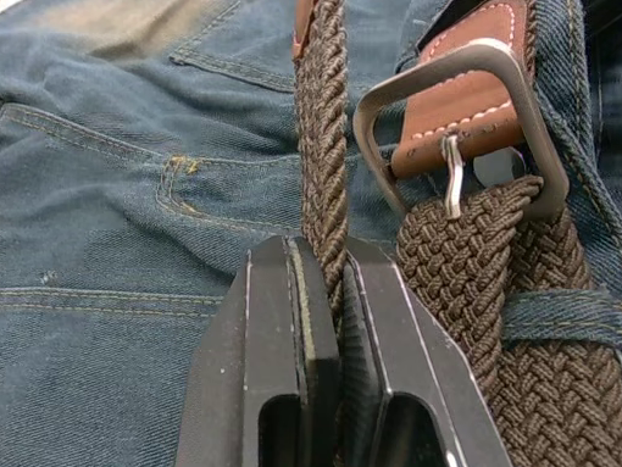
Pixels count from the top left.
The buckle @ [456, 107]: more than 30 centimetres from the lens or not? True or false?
false

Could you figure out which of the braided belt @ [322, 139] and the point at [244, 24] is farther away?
That's the point at [244, 24].

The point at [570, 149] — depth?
I'd estimate 11.7 centimetres.

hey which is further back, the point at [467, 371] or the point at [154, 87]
The point at [154, 87] is farther.

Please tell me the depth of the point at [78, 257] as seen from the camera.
Depth: 20.9 centimetres.

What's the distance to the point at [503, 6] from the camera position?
That's 14.2 centimetres.

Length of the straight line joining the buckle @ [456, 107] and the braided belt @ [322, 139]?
approx 4.9 centimetres

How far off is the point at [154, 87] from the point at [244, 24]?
The distance is about 8.2 centimetres.

